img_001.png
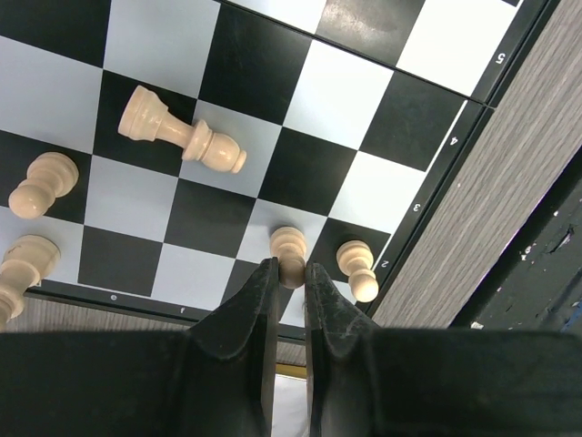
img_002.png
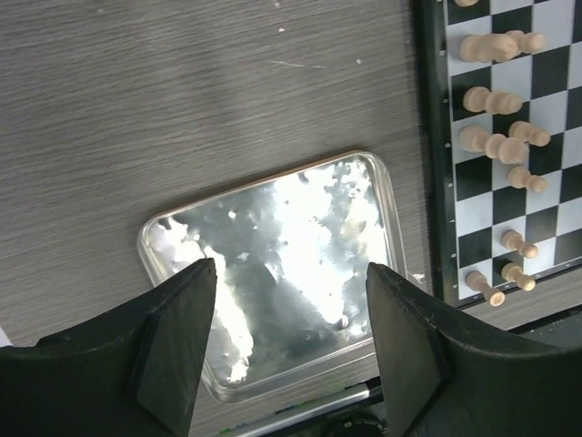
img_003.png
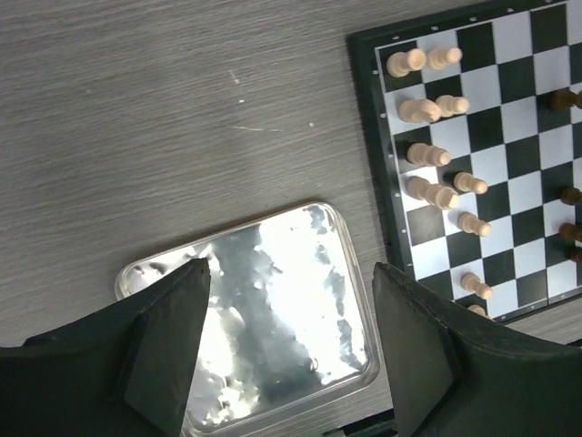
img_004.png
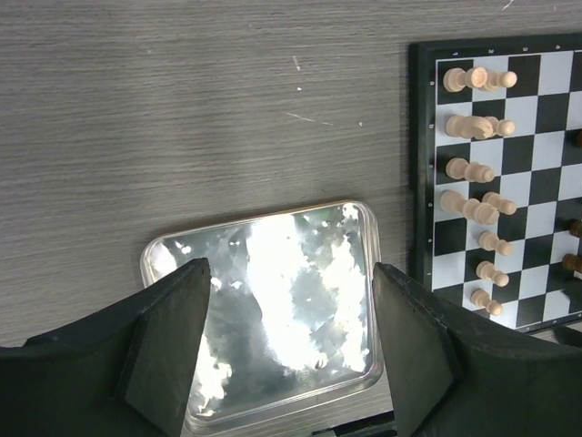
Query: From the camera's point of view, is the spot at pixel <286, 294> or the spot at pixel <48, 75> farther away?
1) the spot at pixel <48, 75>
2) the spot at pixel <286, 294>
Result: 2) the spot at pixel <286, 294>
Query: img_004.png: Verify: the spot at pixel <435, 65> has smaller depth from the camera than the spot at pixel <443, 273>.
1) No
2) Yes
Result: 2) Yes
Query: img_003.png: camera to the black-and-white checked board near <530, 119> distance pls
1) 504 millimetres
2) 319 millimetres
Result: 2) 319 millimetres
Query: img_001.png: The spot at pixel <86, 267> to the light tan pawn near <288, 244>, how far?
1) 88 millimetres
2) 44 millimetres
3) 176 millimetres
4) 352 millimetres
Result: 1) 88 millimetres
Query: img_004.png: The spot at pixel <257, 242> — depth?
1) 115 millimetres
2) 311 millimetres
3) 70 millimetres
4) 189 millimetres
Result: 2) 311 millimetres
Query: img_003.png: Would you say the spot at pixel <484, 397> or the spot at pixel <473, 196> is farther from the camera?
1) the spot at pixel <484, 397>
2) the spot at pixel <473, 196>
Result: 2) the spot at pixel <473, 196>
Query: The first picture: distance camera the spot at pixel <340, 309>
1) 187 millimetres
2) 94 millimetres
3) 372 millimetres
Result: 2) 94 millimetres
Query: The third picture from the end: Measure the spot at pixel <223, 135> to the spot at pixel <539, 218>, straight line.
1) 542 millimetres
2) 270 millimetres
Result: 2) 270 millimetres
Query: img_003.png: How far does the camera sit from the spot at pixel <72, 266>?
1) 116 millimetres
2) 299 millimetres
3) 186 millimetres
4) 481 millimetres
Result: 2) 299 millimetres
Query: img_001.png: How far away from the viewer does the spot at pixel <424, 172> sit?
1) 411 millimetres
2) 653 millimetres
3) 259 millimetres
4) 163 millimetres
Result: 4) 163 millimetres
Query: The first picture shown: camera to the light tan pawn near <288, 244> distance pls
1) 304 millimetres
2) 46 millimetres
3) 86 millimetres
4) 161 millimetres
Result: 4) 161 millimetres
